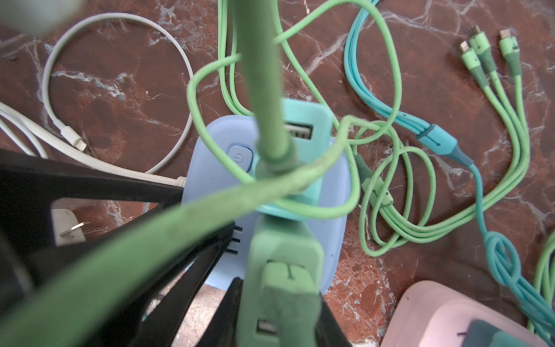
Loading items starting from the right side of the image, is the green plug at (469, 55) loaded before or after the turquoise plastic charger cube at (301, 112)?

before

Which direction should a lid resting on the green plug be shifted in the image to cover the turquoise plastic charger cube at (301, 112) instead, right or left?

left

If the turquoise plastic charger cube at (301, 112) and the green plug swapped places, would the turquoise plastic charger cube at (301, 112) end up closer to the camera than it is now?

no

If the true camera distance of the green plug were mistakenly recorded as the distance of the turquoise plastic charger cube at (301, 112), would the recorded value for the turquoise plastic charger cube at (301, 112) be too low or too high?

too high

If the picture were flipped upside down, would the green plug be below the turquoise plastic charger cube at (301, 112)?

yes

